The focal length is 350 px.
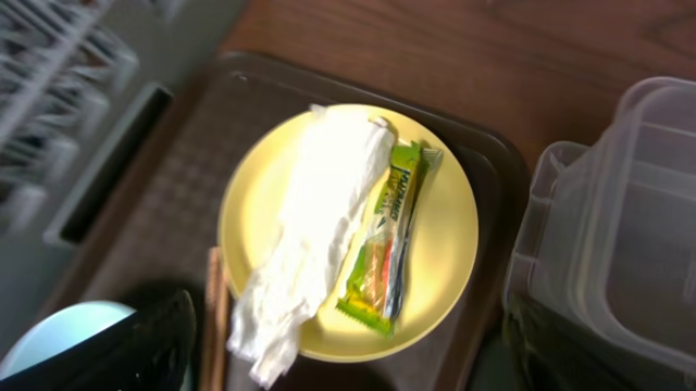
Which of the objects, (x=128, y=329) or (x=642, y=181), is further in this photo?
(x=642, y=181)

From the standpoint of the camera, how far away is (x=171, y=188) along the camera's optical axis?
30.0 centimetres

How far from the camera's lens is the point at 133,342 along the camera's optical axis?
0.228 feet

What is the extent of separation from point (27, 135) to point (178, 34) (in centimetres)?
13.6

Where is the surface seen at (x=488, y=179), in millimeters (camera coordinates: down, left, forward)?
(-11, -111, 271)

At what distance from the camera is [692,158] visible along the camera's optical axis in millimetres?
207

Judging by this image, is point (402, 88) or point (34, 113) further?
point (402, 88)

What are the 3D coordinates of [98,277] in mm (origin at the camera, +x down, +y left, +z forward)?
(68, 201, 285)

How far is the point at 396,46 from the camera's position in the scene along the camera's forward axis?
0.316m

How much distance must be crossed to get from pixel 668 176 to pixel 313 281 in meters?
0.248

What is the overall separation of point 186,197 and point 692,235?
1.222 ft

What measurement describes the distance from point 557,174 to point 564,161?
0.015m

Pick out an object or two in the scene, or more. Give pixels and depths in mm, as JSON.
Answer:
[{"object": "green-and-yellow snack wrapper", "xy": [387, 244], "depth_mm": 248}, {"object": "crumpled white paper napkin", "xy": [310, 227], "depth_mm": 260}, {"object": "round yellow plate", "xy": [446, 217], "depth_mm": 254}]

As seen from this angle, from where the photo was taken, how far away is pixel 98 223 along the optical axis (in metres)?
0.290

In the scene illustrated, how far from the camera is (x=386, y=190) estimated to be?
0.258 m

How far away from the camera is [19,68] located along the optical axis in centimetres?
21.3

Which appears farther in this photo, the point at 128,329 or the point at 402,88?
the point at 402,88

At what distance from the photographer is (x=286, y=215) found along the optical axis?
0.270 meters
